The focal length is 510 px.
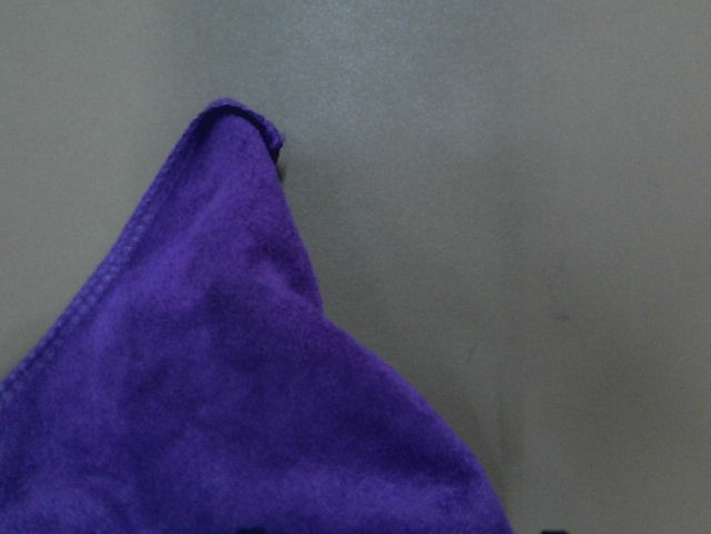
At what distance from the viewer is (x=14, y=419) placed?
0.511 feet

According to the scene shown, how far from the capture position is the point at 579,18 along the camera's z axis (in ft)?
0.57

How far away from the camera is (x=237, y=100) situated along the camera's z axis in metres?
0.17

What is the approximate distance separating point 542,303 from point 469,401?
0.04m

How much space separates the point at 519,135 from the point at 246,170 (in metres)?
0.09

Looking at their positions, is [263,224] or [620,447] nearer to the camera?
[263,224]

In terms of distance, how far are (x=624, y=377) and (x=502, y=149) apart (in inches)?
3.45

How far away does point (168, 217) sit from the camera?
0.532ft

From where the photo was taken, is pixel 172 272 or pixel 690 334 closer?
pixel 172 272

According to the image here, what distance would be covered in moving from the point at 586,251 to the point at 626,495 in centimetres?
8.4

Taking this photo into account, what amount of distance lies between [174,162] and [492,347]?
12.0 centimetres

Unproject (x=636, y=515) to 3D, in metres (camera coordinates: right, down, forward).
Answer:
(0.095, 0.085, 0.173)

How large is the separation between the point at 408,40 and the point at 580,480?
159mm

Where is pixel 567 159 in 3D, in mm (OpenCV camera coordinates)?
(71, -36, 174)

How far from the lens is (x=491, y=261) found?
0.567 feet

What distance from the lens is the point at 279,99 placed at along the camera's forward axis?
17.1 cm

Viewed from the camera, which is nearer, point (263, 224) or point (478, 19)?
point (263, 224)

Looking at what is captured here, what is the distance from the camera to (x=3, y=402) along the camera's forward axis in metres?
0.15

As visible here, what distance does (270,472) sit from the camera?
0.15 meters

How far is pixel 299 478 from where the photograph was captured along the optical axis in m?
0.15

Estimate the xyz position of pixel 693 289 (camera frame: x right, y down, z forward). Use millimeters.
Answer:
(115, 8, 175)
